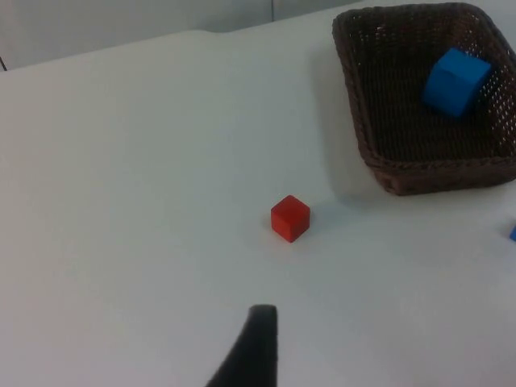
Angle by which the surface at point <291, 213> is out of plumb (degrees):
89 deg
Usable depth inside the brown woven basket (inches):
2.3in
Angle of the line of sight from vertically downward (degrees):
41 deg
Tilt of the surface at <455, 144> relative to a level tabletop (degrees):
1 deg
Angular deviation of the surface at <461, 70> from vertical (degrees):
87 deg
